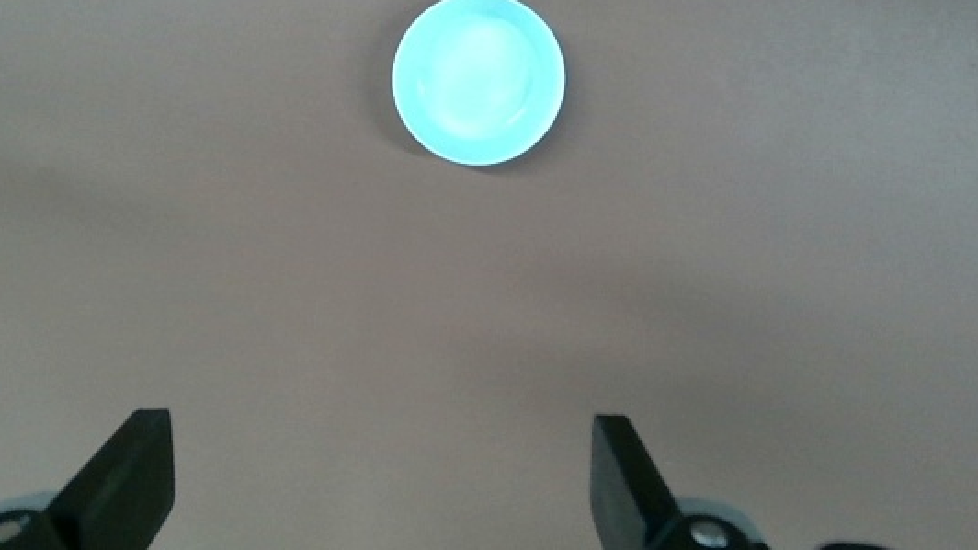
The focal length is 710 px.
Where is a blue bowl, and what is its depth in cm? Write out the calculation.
Location: (480, 80)
Opposite edges: (392, 80), (567, 80)
Size in the image = 567 - 392 = 175 px
True size: about 12.2 cm
Distance = focal length * true size / size in the image = 710 * 12.2 / 175 = 49.5 cm
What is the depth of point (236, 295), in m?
0.568
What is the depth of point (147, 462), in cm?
13.6
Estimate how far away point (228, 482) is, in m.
0.594
